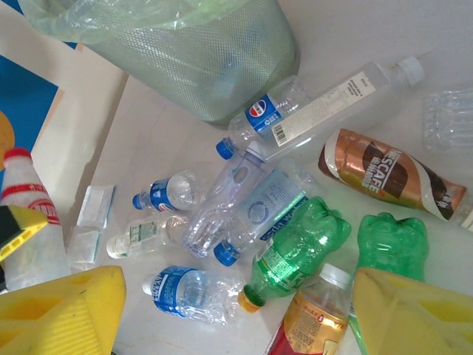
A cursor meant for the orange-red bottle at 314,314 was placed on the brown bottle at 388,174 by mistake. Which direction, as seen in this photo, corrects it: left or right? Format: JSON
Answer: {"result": "left"}
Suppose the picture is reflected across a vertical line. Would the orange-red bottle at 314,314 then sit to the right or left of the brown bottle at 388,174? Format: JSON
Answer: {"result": "right"}
